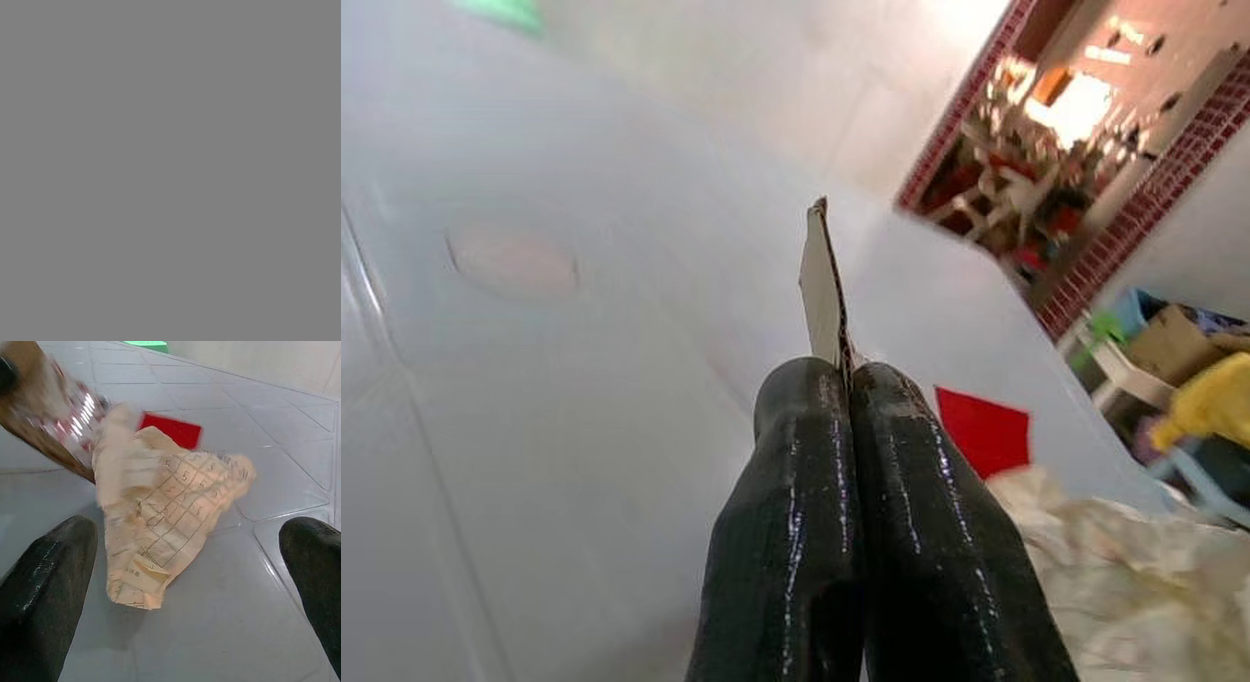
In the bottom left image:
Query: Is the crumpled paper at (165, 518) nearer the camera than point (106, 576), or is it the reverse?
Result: point (106, 576)
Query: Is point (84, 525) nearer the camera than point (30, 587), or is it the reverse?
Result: point (30, 587)
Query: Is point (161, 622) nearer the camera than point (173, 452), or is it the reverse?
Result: point (161, 622)
